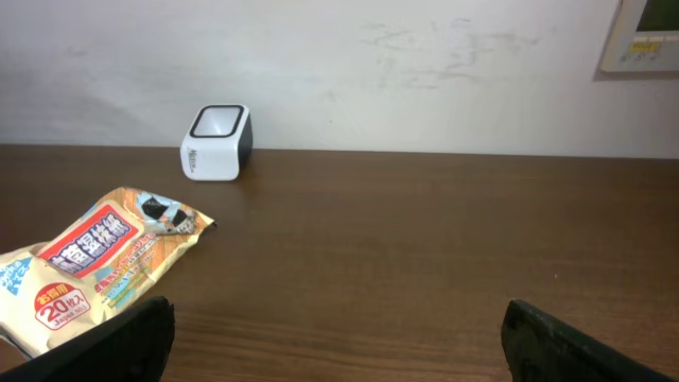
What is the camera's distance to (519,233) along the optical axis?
40.1 centimetres

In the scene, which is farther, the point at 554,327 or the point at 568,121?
the point at 568,121

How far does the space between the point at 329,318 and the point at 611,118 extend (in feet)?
1.858

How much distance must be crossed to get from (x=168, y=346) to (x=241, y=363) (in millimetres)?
198

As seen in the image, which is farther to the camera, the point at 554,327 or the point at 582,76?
the point at 582,76

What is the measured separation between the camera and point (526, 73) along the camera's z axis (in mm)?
534

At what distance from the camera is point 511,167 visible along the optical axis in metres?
0.559

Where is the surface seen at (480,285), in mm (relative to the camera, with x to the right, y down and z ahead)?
(139, 93, 331)

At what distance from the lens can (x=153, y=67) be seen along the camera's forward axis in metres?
0.599

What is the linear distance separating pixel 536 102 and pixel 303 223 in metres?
0.426

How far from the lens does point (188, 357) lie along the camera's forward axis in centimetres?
27.1

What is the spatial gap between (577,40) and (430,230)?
14.69 inches

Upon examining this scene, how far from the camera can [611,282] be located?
330 mm

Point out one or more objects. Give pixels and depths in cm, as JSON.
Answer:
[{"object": "white barcode scanner", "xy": [218, 142], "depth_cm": 51.4}, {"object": "yellow snack bag", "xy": [91, 264], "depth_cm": 31.4}]

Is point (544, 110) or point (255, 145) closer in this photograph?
point (544, 110)

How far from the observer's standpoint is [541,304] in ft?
1.016

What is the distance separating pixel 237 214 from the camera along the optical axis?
1.486 feet

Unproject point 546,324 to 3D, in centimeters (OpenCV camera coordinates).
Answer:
(4.7, 3.0, 7.6)
